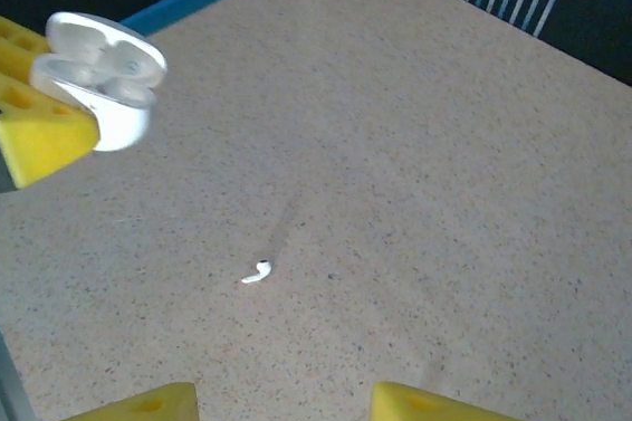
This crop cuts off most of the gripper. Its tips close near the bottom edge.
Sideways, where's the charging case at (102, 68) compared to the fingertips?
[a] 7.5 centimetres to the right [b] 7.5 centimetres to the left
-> [b]
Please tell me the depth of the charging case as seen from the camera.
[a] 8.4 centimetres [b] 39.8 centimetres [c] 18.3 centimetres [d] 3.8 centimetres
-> [c]
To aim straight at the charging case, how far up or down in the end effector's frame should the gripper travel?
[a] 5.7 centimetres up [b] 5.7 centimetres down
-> [a]
